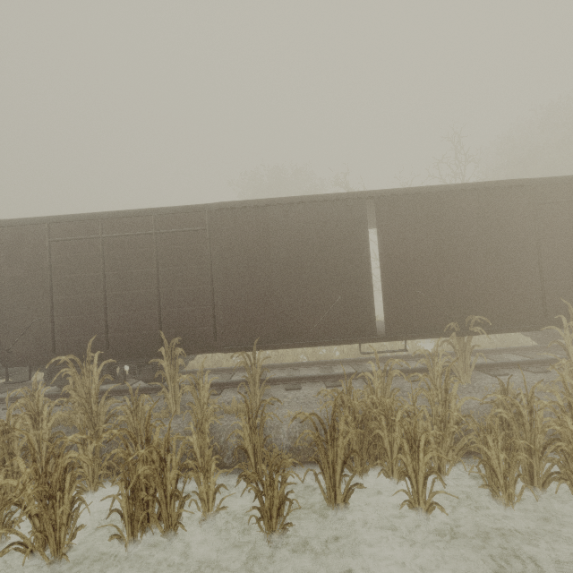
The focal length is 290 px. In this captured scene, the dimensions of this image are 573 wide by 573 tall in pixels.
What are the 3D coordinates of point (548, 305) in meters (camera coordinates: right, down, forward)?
(6.31, 0.46, 6.91)

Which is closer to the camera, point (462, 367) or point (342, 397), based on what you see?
point (342, 397)

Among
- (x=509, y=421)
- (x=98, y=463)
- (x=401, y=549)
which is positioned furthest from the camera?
(x=98, y=463)

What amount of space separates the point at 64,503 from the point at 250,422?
263 centimetres

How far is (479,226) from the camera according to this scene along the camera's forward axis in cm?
699

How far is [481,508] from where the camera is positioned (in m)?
4.36

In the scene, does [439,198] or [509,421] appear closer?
[509,421]

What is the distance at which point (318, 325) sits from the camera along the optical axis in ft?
22.8

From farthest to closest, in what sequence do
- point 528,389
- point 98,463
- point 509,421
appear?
point 528,389 > point 98,463 > point 509,421

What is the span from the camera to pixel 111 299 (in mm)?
7066

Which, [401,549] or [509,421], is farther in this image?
[509,421]

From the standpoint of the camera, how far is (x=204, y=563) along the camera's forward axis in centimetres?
382

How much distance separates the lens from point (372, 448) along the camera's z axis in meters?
5.04

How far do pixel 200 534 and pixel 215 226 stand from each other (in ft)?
19.4

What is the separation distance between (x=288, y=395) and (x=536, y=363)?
663 centimetres

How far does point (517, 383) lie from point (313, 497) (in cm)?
550

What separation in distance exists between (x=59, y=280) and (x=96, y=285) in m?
0.93

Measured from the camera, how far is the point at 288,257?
7008 millimetres

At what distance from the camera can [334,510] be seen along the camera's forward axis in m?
4.17

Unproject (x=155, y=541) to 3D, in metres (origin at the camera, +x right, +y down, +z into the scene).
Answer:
(-1.94, 3.77, 4.24)

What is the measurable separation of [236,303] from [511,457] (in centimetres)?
567

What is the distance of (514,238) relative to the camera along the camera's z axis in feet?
22.9

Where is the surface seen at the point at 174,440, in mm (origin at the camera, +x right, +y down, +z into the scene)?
(-1648, 2253, 4203)
